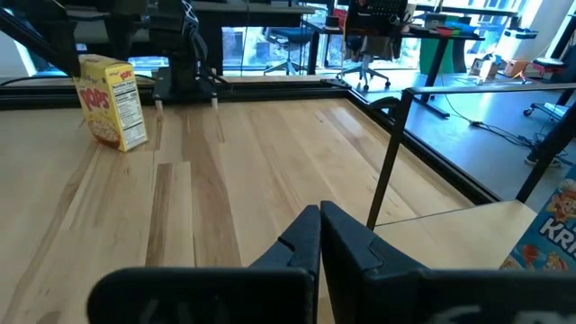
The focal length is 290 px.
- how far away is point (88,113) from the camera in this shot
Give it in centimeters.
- 42.3 cm
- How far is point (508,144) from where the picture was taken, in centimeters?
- 258.6 cm
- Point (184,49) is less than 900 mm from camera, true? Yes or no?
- Yes
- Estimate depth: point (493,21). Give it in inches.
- 163.3 in
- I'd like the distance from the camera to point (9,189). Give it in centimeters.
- 34.5 cm
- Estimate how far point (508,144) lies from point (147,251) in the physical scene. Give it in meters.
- 3.094 m
